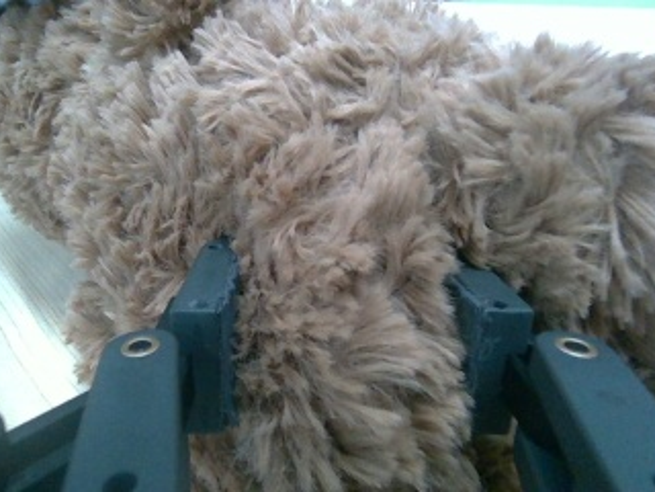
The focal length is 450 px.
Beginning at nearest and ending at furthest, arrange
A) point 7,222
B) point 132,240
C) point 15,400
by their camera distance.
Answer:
point 132,240 < point 15,400 < point 7,222

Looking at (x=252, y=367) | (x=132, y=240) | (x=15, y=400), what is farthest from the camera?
(x=15, y=400)

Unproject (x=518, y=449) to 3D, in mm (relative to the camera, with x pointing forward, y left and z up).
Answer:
(72, -30, -32)

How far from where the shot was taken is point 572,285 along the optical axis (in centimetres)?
8.7

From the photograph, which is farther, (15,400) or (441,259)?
(15,400)

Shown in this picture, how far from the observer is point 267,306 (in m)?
0.08

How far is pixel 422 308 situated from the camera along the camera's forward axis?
8.0cm

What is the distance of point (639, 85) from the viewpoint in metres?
0.09

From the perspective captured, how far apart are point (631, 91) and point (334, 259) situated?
0.07 meters

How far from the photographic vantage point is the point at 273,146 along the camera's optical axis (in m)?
0.08

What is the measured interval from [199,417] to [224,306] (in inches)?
0.76

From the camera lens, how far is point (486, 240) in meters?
0.09

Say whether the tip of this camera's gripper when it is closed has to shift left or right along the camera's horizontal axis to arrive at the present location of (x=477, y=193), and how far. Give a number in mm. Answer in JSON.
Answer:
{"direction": "right", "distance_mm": 28}

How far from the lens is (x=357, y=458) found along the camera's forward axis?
2.93 inches

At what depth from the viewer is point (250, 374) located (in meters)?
0.08

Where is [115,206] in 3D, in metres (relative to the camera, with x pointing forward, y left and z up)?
(0.105, 0.052, 0.010)

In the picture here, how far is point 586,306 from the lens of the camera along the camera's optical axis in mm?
87

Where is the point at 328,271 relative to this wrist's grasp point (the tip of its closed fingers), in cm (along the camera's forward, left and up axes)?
(-3.6, 0.0, 0.2)

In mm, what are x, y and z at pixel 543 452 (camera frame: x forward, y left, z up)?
(68, -32, -31)

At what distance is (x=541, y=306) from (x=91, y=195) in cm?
10.8

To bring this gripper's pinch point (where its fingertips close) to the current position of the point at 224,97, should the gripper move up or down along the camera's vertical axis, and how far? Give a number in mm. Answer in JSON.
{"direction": "up", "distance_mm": 36}

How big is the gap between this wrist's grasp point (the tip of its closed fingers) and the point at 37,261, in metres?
0.19

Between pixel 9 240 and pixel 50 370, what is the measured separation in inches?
4.53

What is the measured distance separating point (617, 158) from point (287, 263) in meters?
0.06

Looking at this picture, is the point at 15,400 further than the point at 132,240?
Yes

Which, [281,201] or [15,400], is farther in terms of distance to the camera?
[15,400]
